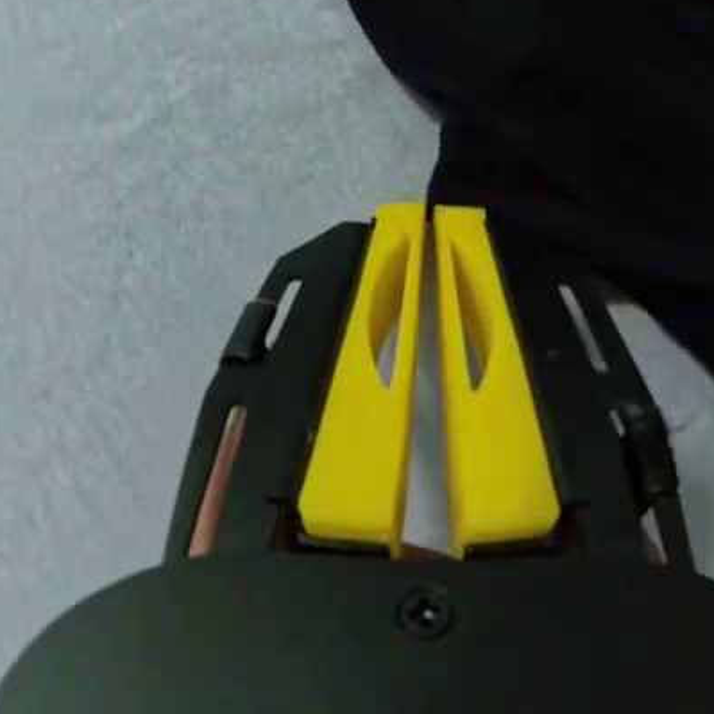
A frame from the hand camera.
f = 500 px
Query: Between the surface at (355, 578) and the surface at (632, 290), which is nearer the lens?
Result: the surface at (355, 578)
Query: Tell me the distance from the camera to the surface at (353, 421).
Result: 0.080 meters
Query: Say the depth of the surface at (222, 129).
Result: 0.194 meters
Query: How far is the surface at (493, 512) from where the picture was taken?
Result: 0.068 meters
